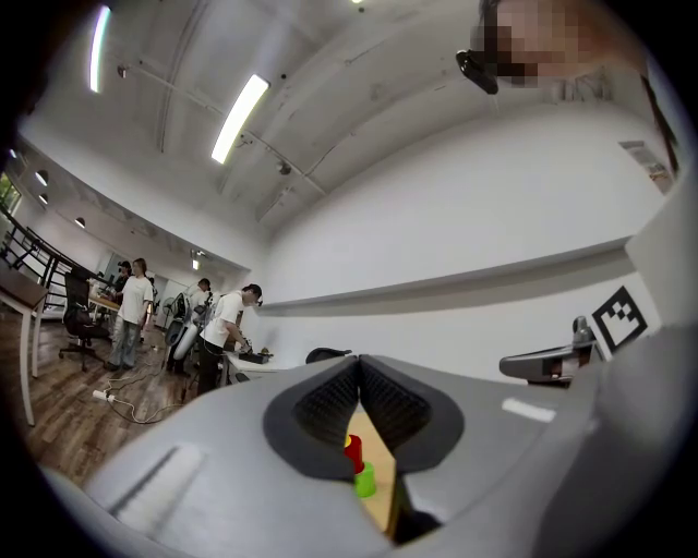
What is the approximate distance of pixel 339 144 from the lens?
148.4cm

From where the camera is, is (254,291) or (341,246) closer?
(341,246)

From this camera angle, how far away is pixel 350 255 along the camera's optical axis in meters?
1.40

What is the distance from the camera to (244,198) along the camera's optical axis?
262.4 cm

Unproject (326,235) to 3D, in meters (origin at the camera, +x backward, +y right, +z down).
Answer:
(-1.786, -0.276, -0.469)

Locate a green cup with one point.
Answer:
(365, 481)

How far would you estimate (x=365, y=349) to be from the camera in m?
1.14

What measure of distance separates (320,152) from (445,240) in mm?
1955

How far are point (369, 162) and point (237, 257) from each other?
8.744 ft

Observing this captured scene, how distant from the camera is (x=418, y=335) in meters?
0.94

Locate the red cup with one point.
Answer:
(351, 452)

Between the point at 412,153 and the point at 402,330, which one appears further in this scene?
the point at 412,153

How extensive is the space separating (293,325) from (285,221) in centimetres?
210.7

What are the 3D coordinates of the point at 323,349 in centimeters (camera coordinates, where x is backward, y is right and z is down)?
(-88.5, -16.0, 41.1)

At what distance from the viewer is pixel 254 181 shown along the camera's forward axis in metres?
2.25

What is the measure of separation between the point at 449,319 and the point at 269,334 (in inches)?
89.53

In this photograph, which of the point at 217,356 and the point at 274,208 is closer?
the point at 217,356

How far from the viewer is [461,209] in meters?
0.87

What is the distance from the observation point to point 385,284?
1062mm
